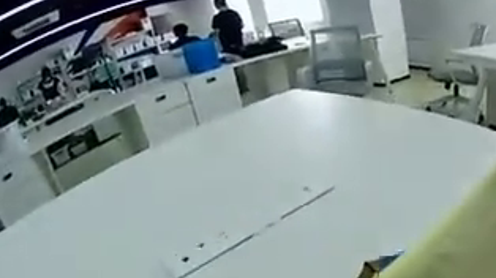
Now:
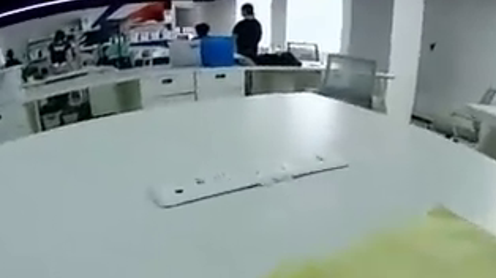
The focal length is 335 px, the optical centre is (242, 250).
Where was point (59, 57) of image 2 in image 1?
[51, 93]
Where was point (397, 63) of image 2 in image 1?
[381, 21]
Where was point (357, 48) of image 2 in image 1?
[337, 14]
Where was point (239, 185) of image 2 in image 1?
[236, 240]
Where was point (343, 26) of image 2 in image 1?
out of view
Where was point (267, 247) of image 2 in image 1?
out of view
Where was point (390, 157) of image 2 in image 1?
[378, 161]
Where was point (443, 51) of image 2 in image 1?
out of view
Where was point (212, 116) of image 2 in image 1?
[206, 148]
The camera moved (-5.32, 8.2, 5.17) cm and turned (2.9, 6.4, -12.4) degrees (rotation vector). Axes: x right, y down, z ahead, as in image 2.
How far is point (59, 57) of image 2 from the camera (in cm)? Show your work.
Match in image 1: (51, 93)
Lens distortion: too large to triangulate
Depth ≈ 403.1 cm
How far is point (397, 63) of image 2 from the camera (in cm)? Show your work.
Match in image 1: (381, 21)
Lens distortion: too large to triangulate
Depth ≈ 334.7 cm
